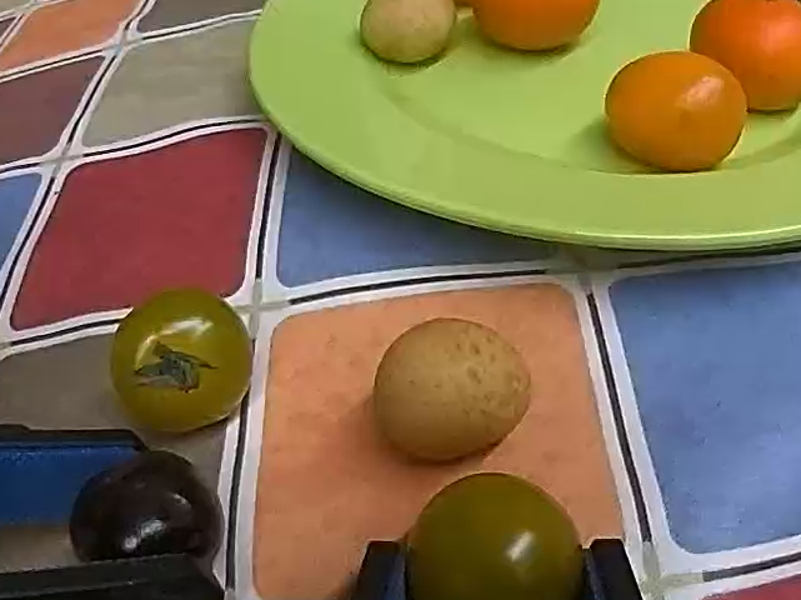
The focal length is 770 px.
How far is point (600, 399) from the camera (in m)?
0.15
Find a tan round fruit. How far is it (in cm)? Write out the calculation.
Position in the image: (452, 389)
Edges: (371, 391), (531, 391)
Size in pixels = 531 - 371 = 160 px
Physical size ≈ 2.9 cm
Depth = focal length × physical size / size in pixels = 770 × 2.9 / 160 = 14.0 cm
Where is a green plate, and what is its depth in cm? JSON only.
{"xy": [546, 170], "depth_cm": 17.8}
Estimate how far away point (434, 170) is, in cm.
17.3
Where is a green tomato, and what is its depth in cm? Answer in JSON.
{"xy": [180, 360], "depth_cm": 13.5}
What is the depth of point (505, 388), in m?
0.14
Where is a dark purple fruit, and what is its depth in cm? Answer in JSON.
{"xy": [146, 510], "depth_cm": 11.7}
